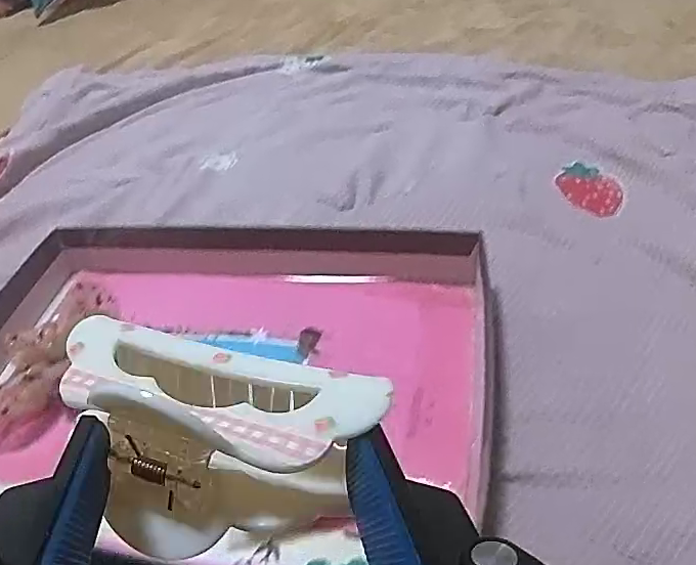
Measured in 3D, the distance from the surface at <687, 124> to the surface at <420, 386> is 41.2 centimeters.
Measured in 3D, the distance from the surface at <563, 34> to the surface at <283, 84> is 39.6 centimeters.
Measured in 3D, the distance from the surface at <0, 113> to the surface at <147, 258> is 54.8 centimeters.
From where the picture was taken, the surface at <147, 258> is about 42.8 centimeters away.
